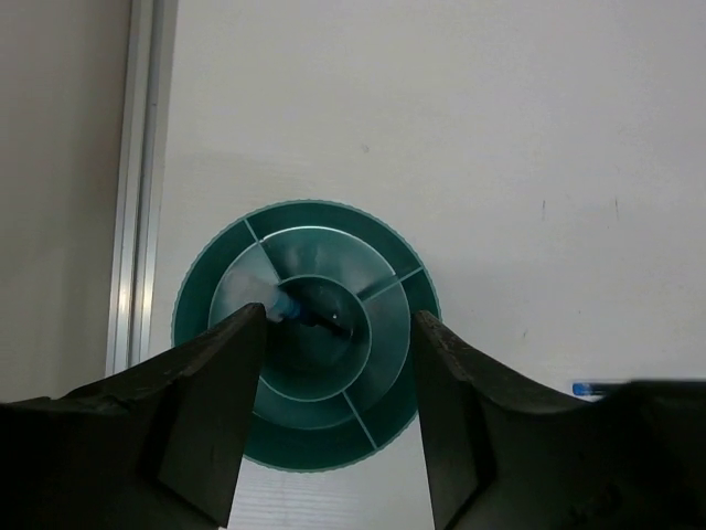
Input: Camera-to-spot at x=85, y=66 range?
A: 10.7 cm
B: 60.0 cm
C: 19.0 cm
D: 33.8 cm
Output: D
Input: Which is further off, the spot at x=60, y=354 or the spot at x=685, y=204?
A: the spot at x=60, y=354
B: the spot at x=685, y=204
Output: B
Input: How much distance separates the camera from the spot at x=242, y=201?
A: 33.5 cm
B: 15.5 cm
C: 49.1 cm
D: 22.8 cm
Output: A
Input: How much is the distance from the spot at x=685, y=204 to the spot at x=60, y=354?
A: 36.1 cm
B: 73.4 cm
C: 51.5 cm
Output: C
